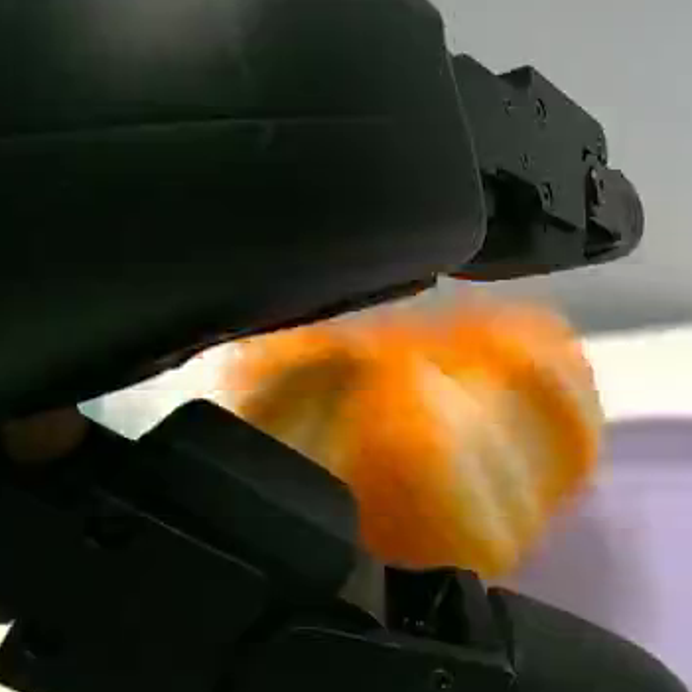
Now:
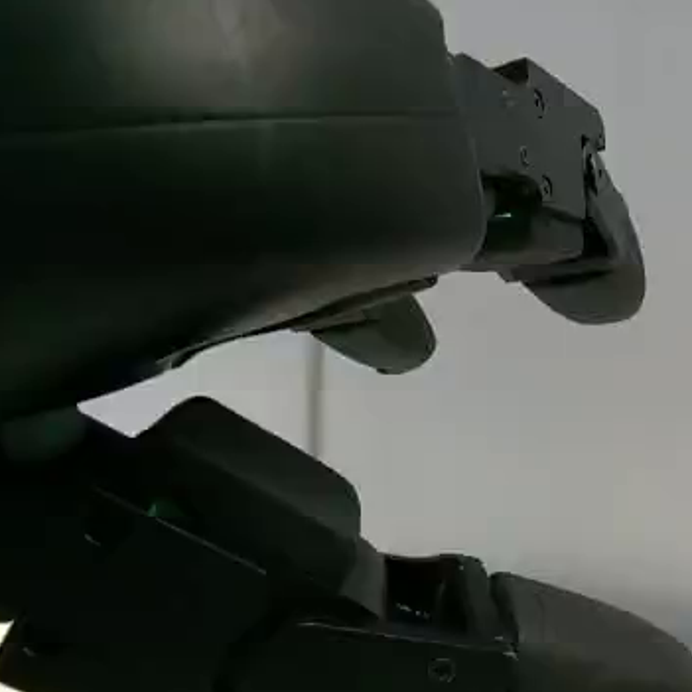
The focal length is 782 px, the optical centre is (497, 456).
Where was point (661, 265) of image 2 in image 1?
out of view
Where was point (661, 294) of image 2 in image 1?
out of view
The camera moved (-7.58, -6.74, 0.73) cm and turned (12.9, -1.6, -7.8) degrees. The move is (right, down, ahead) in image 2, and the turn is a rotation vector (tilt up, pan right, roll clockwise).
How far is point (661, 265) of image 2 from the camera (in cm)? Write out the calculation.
In image 1: out of view, so can't triangulate
Depth ~ 38.1 cm
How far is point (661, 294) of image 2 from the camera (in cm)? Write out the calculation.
In image 1: out of view, so can't triangulate
Depth ~ 38.5 cm
